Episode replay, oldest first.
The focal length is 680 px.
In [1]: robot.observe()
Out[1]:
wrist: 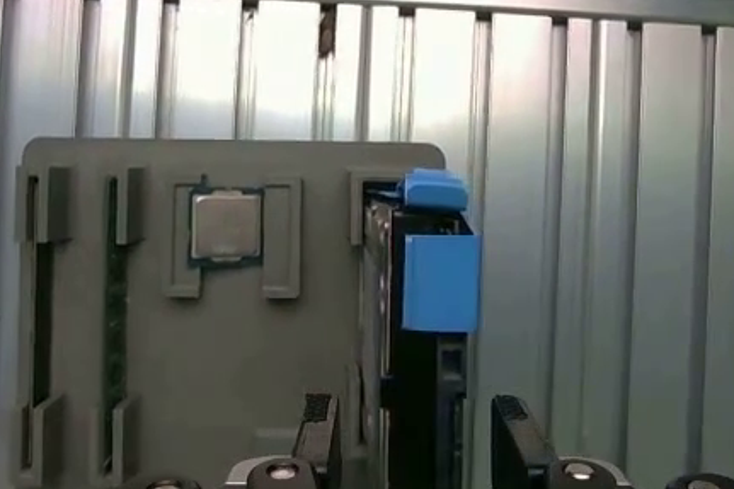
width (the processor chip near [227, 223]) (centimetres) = 3.3
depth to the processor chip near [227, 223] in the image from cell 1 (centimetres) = 32.2
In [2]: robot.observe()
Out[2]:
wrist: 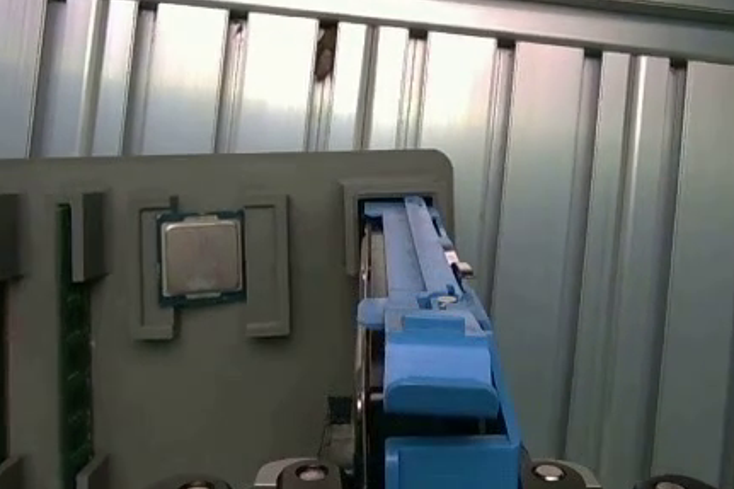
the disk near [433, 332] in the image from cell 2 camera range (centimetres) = 11.8
